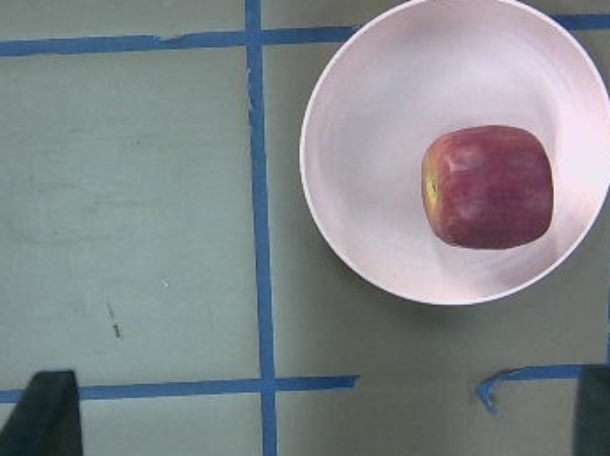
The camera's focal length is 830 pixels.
Question: If the camera can't move and both are equally far away, which of the apple or the bowl @ [450, 60] would need a more telephoto setting to fill the picture?
Answer: the apple

Question: For a product photo, which of the apple or the bowl @ [450, 60] would need the bigger light tent?
Answer: the bowl

Question: If this photo were mirrored side-to-side, on which side of centre would the apple be: left or right?
Answer: left

Question: To bring the apple to the middle of the view, should the viewport pan left or right?
Answer: right

